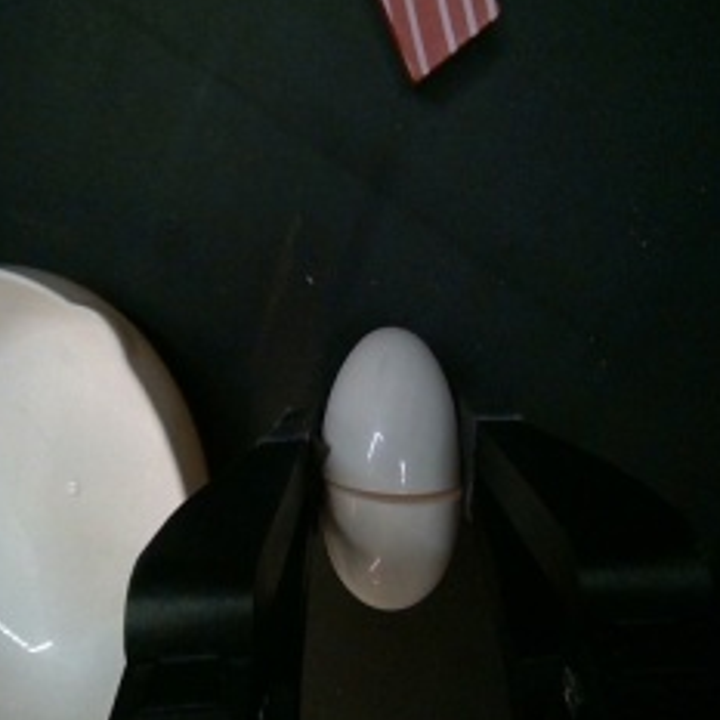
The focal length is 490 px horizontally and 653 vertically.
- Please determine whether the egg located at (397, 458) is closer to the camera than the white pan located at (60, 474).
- Yes.
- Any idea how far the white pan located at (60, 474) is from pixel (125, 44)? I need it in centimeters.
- Around 10.6 centimeters.
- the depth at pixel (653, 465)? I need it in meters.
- Around 0.152 meters.
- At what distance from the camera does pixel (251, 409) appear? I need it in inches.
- Around 6.4 inches.
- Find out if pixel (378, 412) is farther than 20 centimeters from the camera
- No.
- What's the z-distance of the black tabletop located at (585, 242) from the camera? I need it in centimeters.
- Around 14.3 centimeters.
